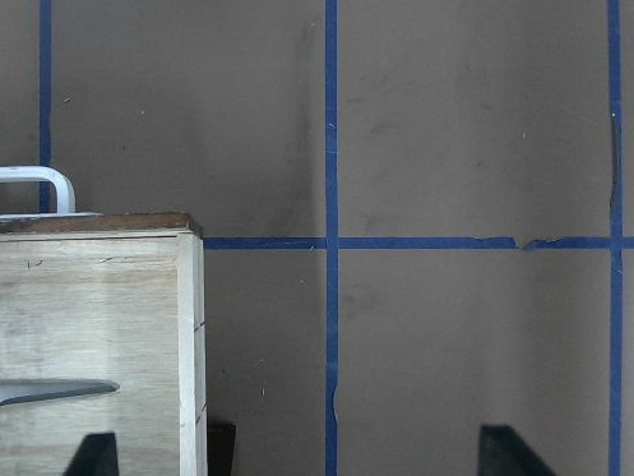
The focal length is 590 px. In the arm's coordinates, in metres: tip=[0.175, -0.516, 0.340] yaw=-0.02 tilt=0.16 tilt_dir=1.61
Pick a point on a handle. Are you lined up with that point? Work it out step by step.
Handle: pixel (31, 172)
Where the gripper would land: (272, 319)
Offset right in the image ≈ -0.144 m
Offset up in the image ≈ 0.103 m
Image right, in the arm's axes = (cos(yaw), sin(yaw)) = (cos(-0.02), sin(-0.02)) = (1.000, -0.020)
Image up, in the arm's axes = (-sin(yaw), cos(yaw)) = (0.020, 1.000)
Move = offset right * image right + offset up * image up = -0.144 * (1.000, -0.020) + 0.103 * (0.020, 1.000) = (-0.142, 0.106) m
Target = tip + move = (0.175, -0.516) + (-0.142, 0.106) = (0.033, -0.410) m
Length of the move = sqrt((-0.142)^2 + 0.106^2) = 0.177 m
Lined up (within 0.02 m)? 0.177 >= 0.02, so no
